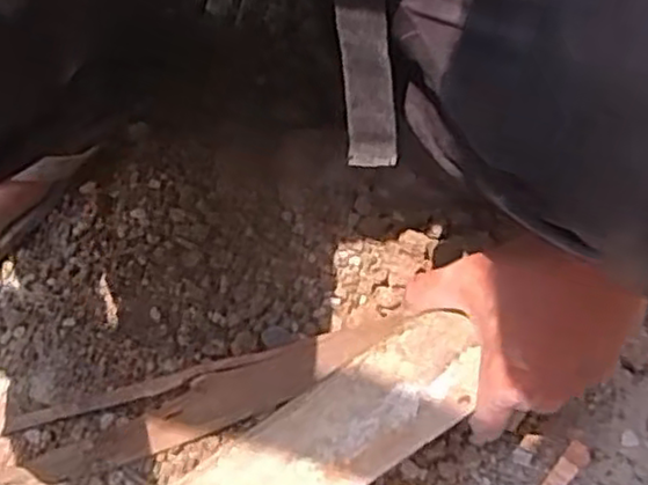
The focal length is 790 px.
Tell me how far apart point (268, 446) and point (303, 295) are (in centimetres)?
14.2

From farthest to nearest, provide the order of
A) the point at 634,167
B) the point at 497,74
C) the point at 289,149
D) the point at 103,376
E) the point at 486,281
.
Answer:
the point at 289,149
the point at 103,376
the point at 486,281
the point at 497,74
the point at 634,167

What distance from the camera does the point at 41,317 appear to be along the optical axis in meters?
0.56

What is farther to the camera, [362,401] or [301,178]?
[301,178]

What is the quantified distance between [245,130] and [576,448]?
13.18 inches

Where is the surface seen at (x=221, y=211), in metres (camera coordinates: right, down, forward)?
(-0.076, -0.023, 0.590)

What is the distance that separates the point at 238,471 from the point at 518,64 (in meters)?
0.28

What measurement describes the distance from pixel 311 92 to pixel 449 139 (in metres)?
0.29

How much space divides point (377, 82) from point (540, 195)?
0.12 m

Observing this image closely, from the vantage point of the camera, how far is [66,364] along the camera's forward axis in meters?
0.55

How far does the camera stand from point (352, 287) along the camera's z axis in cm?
57.2

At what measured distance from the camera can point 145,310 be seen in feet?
1.86

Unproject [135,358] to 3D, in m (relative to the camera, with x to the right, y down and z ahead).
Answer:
(-0.131, 0.080, 0.546)

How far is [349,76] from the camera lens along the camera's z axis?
14.48 inches

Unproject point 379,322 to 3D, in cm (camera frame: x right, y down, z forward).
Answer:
(3.8, 5.5, 54.6)

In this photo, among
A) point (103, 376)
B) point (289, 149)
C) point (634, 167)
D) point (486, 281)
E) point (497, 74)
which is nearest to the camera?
point (634, 167)

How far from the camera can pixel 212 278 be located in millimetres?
566

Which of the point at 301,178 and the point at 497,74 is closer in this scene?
the point at 497,74

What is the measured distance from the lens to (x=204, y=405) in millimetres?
535

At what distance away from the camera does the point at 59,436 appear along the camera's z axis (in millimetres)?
527

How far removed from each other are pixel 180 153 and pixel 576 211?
0.41 metres

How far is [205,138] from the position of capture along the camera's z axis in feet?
2.05

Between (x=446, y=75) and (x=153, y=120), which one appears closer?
(x=446, y=75)
